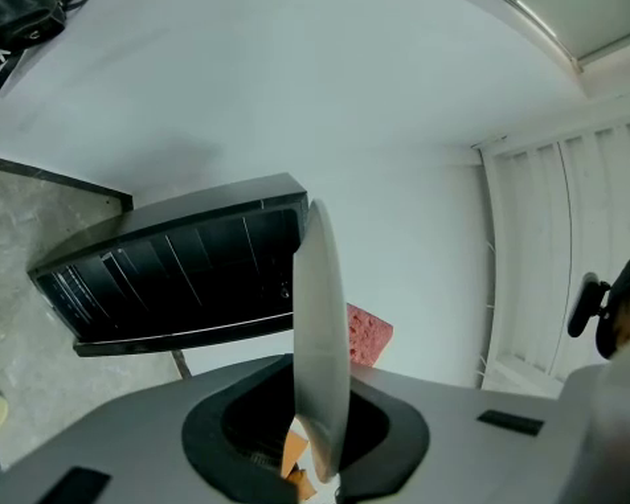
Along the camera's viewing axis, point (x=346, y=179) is 1.160 meters out.
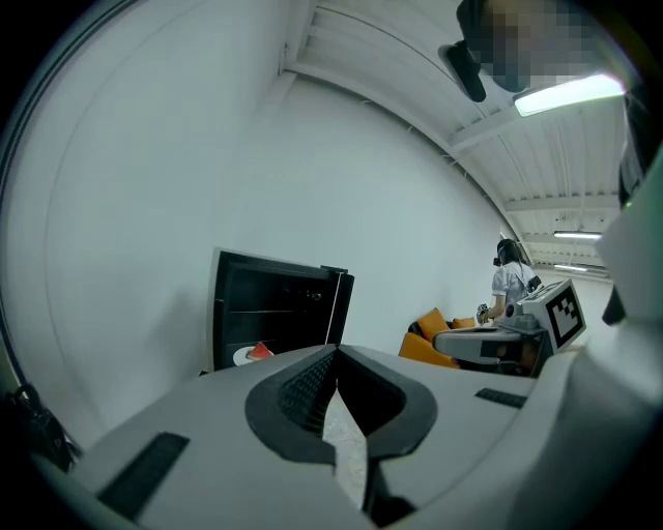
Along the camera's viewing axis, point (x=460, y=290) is 1.669 meters out.
